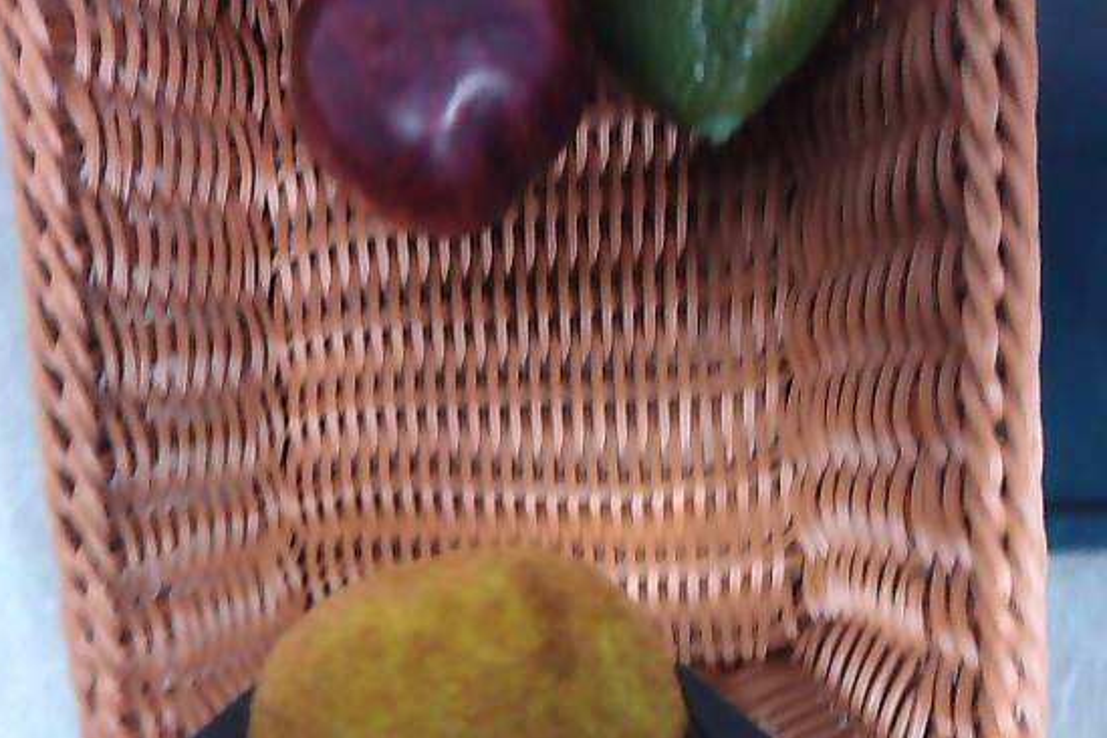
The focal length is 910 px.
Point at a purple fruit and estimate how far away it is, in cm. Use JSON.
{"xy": [432, 101], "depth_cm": 17.2}
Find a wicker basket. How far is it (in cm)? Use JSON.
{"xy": [732, 374], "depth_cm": 22.5}
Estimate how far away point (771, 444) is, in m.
0.224
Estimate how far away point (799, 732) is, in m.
0.207
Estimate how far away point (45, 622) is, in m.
0.273
